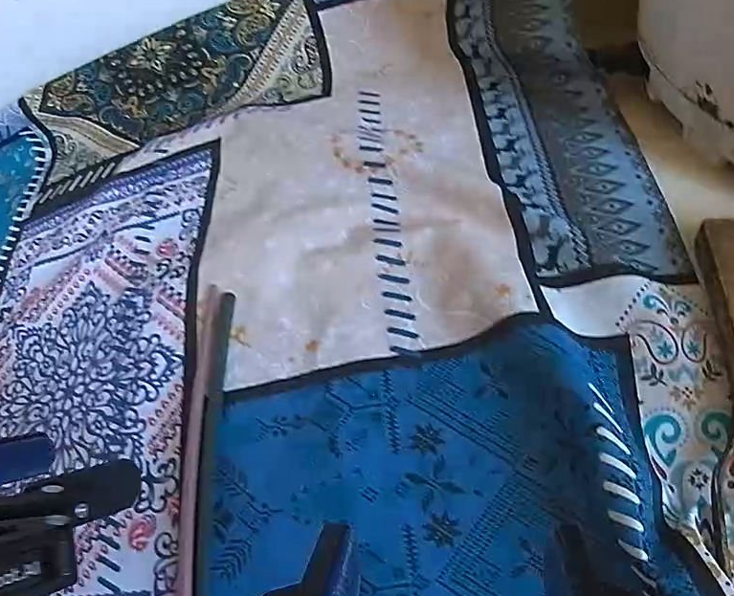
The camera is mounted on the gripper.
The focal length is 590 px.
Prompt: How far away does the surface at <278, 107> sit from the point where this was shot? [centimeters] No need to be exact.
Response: The z-distance from the camera to the surface at <278, 107> is 39 cm.

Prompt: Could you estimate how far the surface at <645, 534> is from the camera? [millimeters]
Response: In camera coordinates, the surface at <645, 534> has a depth of 163 mm.

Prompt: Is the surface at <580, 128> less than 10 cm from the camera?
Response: no

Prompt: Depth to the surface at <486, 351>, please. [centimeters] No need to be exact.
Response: In camera coordinates, the surface at <486, 351> has a depth of 24 cm.

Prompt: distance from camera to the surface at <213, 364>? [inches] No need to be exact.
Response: The surface at <213, 364> is at a depth of 11 in.

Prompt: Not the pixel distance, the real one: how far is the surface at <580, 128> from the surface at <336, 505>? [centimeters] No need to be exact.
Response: A straight line from the surface at <580, 128> to the surface at <336, 505> would be 24 cm long.

